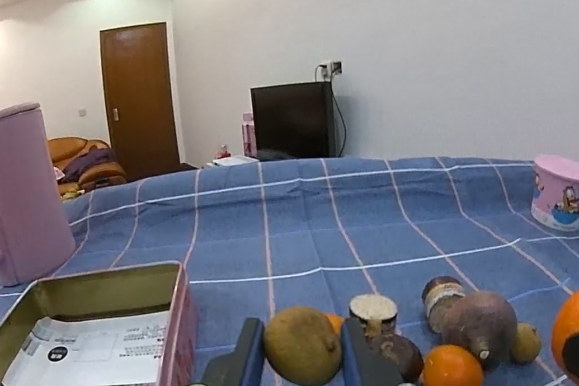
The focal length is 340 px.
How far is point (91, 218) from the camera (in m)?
0.439
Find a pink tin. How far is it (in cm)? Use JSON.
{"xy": [564, 184], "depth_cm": 34.5}
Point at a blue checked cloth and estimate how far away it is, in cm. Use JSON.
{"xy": [269, 236], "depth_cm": 39.6}
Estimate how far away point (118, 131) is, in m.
3.645
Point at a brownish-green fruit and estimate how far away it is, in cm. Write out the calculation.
Location: (303, 348)
Edge pixels: (264, 346), (340, 346)
Apparent size = 340 − 264 = 76 px
Physical size ≈ 2.5 cm
Depth = focal length × physical size / apparent size = 340 × 2.5 / 76 = 11.2 cm
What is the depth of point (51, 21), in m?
2.598
